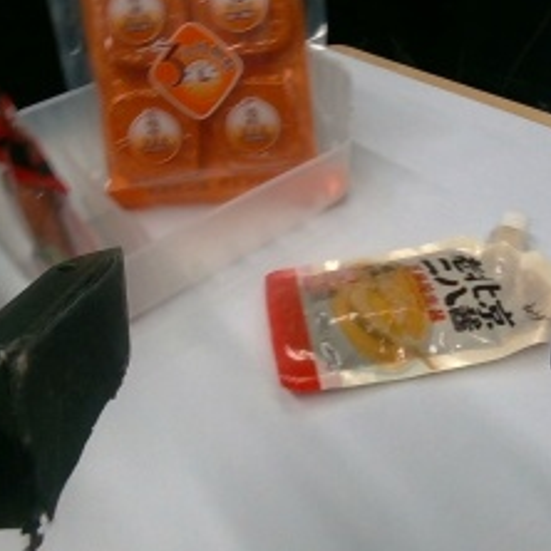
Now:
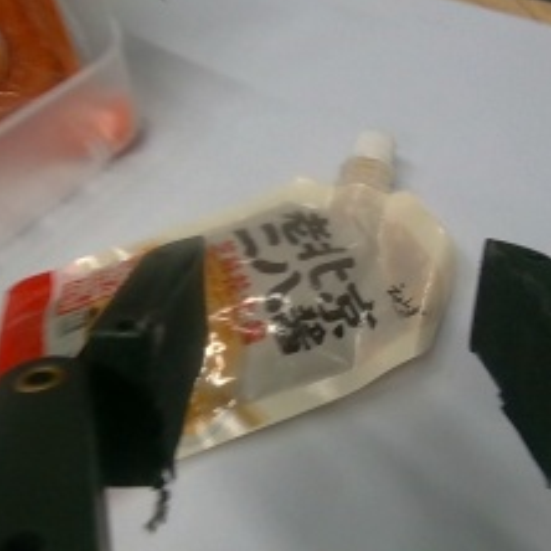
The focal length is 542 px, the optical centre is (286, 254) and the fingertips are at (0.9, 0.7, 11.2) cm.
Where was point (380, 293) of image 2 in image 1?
[517, 308]
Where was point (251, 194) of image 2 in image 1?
[426, 242]
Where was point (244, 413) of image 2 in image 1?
[429, 360]
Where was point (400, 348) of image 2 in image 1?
[532, 336]
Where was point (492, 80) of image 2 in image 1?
out of view
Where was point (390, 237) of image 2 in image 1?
[525, 277]
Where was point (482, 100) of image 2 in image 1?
out of view
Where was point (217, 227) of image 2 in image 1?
[405, 257]
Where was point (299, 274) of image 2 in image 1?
[465, 288]
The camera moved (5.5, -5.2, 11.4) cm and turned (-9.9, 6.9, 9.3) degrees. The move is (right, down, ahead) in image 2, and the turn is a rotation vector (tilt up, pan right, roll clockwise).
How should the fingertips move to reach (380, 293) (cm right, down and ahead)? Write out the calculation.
Match in image 1: (517, 308)
Lens distortion: small
Without the rotation = (517, 308) rotated by (9.9, -6.9, -9.3) degrees = (442, 183)
Disparity in y = 183 - 293 = -110 px
Pixels from centre = 183 - 254 = -71 px
Depth = (focal length × move down - pixels from centre × move ahead) / disparity = (542 × (-5.2) - (-71) × 11.4) / (-110) = (-2818.4 - (-809.4)) / (-110) = -2009 / (-110) = 18.3 cm
Right of the camera = (x - centre x) × depth / focal length = (380 - 286) × 18.3 / 542 = 3.2 cm
Down from the camera = (y - centre y) × depth / focal length = (293 - 254) × 18.3 / 542 = 1.3 cm
Offset = (right, down, depth) - fingertips = (3.2, 1.3, 18.3) - (0.9, 0.7, 11.2) = (2.3, 0.6, 7.1) cm
Is that point where the fingertips would close? no
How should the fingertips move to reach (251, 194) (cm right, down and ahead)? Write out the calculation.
Match in image 1: (426, 242)
Lens distortion: small
Without the rotation = (426, 242) rotated by (9.9, -6.9, -9.3) degrees = (349, 131)
Disparity in x = 349 - 251 = 98 px
Pixels from centre = 349 - 286 = 63 px
Depth = (focal length × move right - pixels from centre × move ahead) / disparity = (542 × 5.5 - 63 × 11.4) / 98 = (2981 - 718.2) / 98 = 2262.8 / 98 = 23.1 cm
Right of the camera = (x - centre x) × depth / focal length = (251 - 286) × 23.1 / 542 = -1.5 cm
Down from the camera = (y - centre y) × depth / focal length = (194 - 254) × 23.1 / 542 = -2.6 cm
Offset = (right, down, depth) - fingertips = (-1.5, -2.6, 23.1) - (0.9, 0.7, 11.2) = (-2.4, -3.3, 11.9) cm
Is that point where the fingertips would close? no
